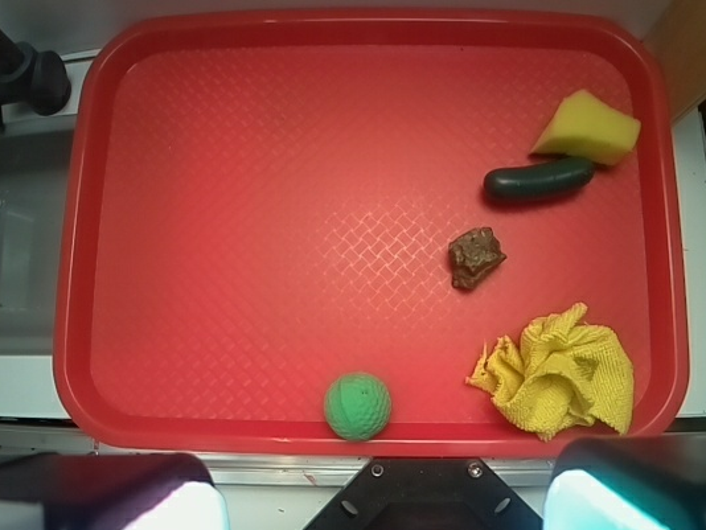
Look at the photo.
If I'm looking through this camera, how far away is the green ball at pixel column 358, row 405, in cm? around 25.3 cm
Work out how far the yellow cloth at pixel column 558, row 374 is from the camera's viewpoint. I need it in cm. around 25.4 cm
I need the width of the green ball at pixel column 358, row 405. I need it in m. around 0.039 m
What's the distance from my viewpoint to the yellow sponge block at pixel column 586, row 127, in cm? around 26.6 cm
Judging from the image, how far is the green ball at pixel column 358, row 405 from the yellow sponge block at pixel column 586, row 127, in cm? around 22.3 cm
